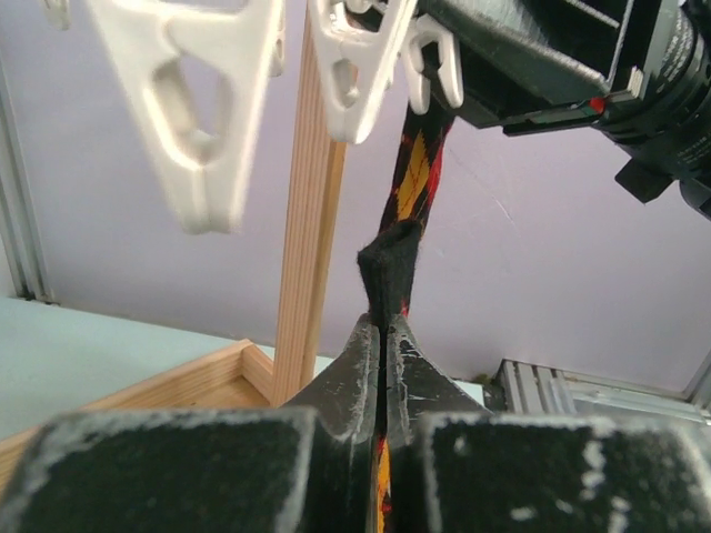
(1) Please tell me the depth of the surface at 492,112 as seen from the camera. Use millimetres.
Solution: 196
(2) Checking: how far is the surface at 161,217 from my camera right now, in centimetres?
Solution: 68.1
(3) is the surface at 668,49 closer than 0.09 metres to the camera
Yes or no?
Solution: no
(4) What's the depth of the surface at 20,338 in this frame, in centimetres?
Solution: 64.2
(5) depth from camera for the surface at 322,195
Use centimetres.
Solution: 38.6
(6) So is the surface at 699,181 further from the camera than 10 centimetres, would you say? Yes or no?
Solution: yes
